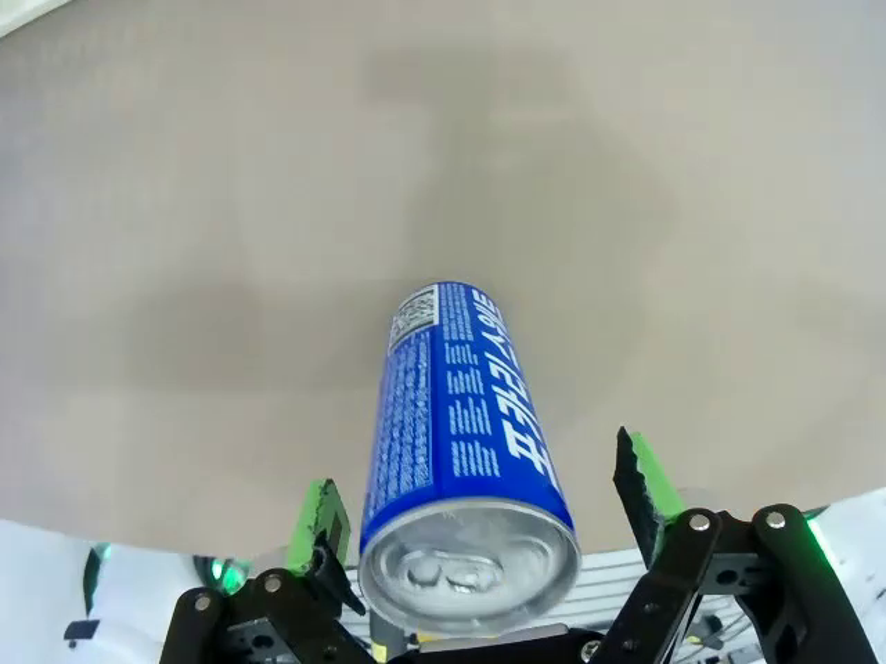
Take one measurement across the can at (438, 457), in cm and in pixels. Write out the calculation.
Real size ≈ 4.4 cm
Edge pixels: (372, 454), (551, 463)
Size in pixels = √((551 − 372)² + (463 − 454)²) = 179 px
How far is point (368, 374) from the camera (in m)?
0.23
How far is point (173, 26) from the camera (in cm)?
16.0
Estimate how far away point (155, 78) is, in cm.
16.9
